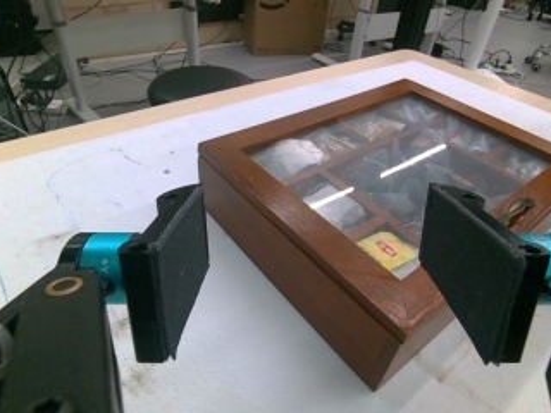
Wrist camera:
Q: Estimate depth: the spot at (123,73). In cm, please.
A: The spot at (123,73) appears at a camera distance of 218.5 centimetres.
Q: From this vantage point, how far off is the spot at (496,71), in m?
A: The distance from the camera to the spot at (496,71) is 2.742 metres.
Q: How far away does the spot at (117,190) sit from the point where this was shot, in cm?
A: The depth of the spot at (117,190) is 32.8 centimetres.
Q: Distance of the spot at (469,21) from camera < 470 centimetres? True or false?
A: True.
